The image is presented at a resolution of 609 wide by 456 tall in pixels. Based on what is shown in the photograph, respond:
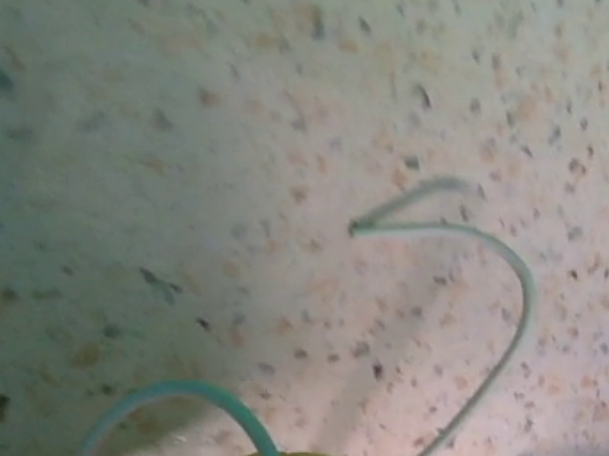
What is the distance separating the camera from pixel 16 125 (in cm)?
8.4

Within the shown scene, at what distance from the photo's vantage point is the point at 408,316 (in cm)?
11.9

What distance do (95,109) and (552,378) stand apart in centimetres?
10.3

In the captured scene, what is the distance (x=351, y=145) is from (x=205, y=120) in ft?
0.079

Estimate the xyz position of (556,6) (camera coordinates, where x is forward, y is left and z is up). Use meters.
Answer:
(0.123, -0.044, 0.039)

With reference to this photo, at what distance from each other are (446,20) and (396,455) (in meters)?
0.075

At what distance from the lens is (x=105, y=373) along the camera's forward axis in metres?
0.095

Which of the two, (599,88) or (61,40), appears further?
(599,88)

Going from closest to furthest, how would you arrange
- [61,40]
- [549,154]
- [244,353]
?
1. [61,40]
2. [244,353]
3. [549,154]

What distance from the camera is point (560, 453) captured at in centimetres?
14.5

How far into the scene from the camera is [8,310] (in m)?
0.087

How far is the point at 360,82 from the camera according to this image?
0.106 m

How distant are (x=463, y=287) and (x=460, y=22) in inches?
1.78

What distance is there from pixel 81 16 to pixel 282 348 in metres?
0.056

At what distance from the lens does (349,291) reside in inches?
4.42

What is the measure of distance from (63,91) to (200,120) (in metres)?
0.019

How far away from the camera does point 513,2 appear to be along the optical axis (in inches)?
4.65

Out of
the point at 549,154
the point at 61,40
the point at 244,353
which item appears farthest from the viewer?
the point at 549,154

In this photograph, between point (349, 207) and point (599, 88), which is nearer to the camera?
point (349, 207)

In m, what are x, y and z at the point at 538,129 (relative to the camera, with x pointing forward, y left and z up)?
(0.126, -0.042, 0.018)

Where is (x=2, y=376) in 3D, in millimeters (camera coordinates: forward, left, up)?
(88, 39, -19)

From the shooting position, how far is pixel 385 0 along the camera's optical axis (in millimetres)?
106

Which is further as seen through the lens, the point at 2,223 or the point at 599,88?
the point at 599,88
